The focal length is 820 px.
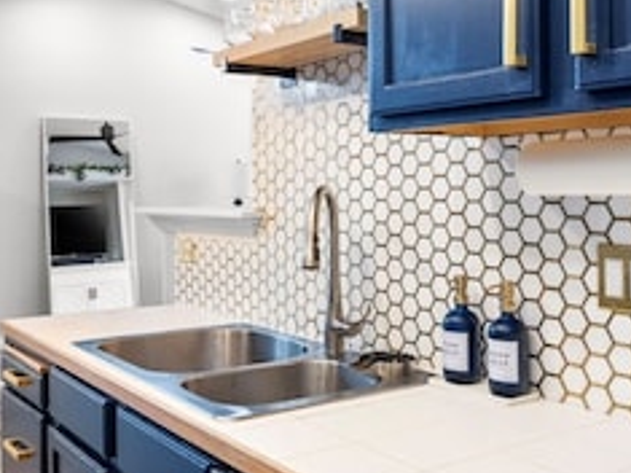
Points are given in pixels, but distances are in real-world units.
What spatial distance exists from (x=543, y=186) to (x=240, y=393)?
0.85 metres

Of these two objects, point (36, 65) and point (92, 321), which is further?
point (36, 65)

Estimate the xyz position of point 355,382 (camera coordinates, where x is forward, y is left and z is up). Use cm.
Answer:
(192, -9, -33)

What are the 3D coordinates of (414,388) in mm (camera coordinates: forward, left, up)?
(1734, -199, -309)

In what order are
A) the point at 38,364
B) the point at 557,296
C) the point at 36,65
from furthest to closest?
1. the point at 36,65
2. the point at 38,364
3. the point at 557,296

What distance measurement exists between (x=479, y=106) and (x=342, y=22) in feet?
1.71

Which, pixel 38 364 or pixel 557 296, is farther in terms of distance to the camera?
pixel 38 364

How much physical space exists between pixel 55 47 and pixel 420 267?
5746 millimetres

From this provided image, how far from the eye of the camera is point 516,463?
128cm

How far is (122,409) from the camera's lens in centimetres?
175

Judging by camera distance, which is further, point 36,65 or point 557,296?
point 36,65

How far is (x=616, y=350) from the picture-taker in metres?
1.52

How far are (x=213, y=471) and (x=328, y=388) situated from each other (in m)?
0.60

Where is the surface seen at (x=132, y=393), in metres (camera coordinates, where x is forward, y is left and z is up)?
(1.68, 0.38, -0.32)

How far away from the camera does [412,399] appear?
165cm

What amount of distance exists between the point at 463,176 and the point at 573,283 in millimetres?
345

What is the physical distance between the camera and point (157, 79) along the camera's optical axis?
7358 mm

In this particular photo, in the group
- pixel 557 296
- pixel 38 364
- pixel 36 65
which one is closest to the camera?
pixel 557 296

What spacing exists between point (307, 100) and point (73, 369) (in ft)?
3.19

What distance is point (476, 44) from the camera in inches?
52.1

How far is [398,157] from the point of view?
1.98 metres

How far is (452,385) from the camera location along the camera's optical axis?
175 cm

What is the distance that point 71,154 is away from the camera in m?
6.85
